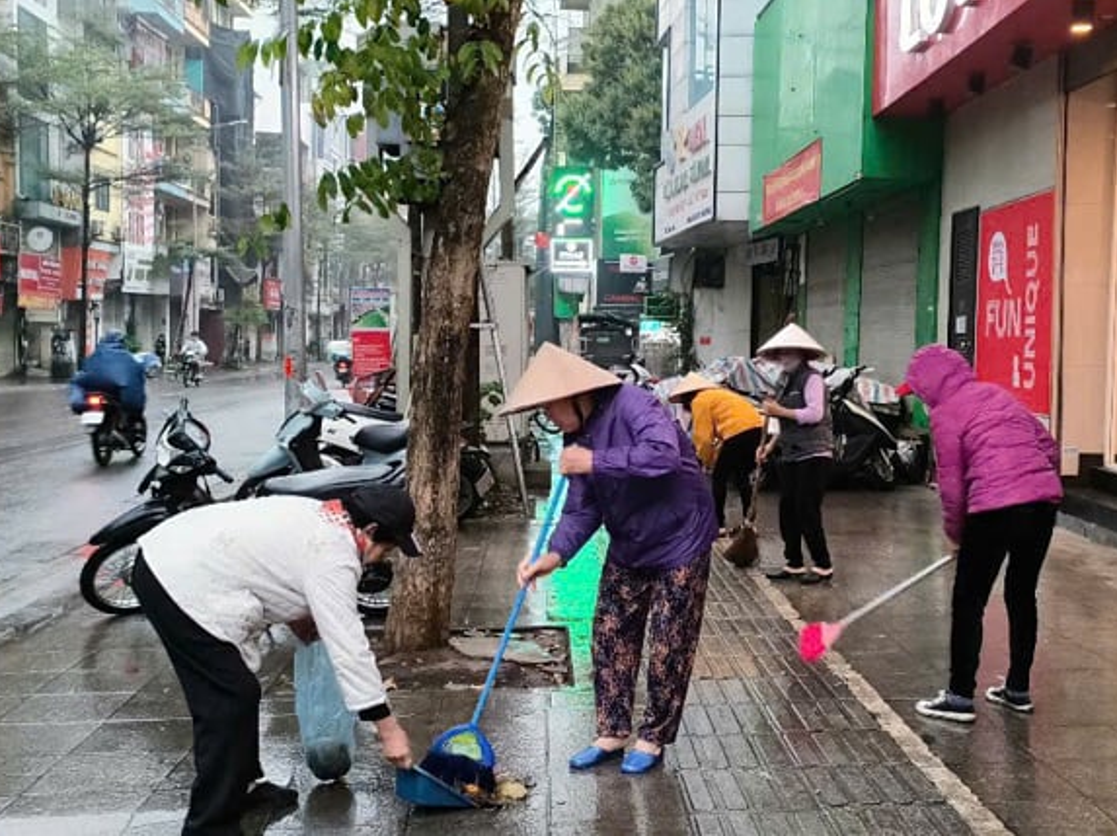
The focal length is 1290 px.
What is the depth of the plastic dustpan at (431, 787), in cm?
418.4
